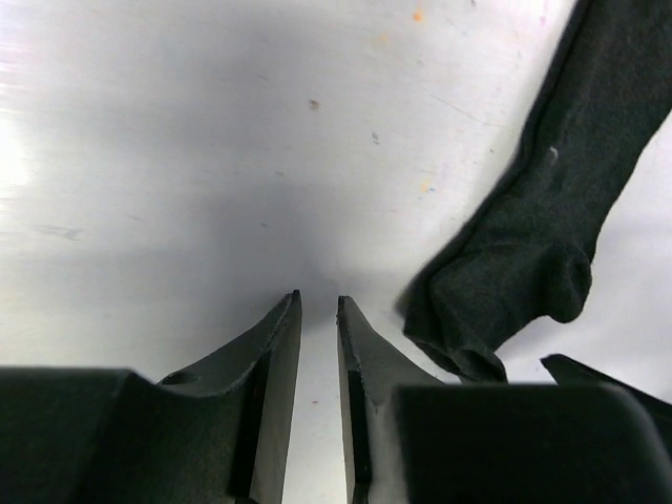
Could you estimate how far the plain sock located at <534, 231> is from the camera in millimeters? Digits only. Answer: 190
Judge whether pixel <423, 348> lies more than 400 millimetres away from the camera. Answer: No.
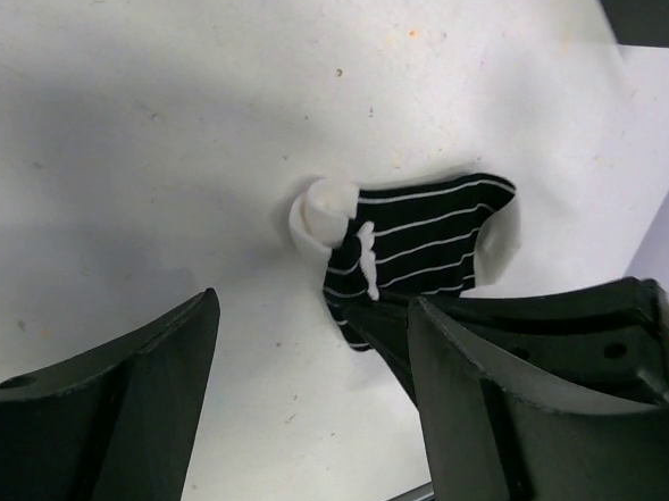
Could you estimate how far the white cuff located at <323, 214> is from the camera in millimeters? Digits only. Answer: 189
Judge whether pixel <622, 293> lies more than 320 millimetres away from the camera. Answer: No.
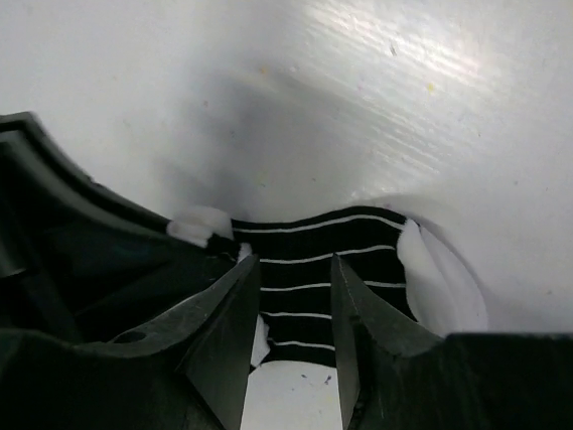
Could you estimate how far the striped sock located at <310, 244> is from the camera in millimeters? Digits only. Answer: 205
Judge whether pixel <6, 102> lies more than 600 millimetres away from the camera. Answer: No.
